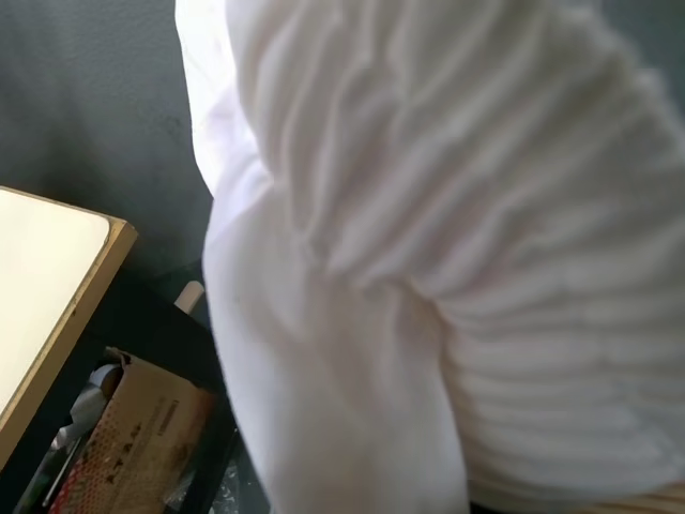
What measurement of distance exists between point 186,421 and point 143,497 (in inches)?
5.35

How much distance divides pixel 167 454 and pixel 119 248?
0.601 meters

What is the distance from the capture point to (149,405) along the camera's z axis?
0.672 m

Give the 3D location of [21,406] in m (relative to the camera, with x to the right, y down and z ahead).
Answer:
(-0.191, 0.090, 0.250)

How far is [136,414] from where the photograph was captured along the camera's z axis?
2.132ft

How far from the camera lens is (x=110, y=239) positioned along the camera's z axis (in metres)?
0.289

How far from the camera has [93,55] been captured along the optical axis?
625mm

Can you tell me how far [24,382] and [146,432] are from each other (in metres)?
0.491

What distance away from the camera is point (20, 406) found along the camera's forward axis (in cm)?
24.9

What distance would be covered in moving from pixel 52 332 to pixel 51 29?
515mm

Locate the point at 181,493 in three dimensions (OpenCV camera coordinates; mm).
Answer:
(-314, 466, 825)

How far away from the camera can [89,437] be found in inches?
22.72

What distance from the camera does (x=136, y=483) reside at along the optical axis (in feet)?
2.245

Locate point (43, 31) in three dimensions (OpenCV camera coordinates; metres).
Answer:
(-0.400, -0.305, 0.561)

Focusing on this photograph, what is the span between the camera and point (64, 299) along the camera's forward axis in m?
0.269

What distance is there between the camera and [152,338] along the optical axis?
0.365 metres

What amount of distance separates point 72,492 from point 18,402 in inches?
17.13
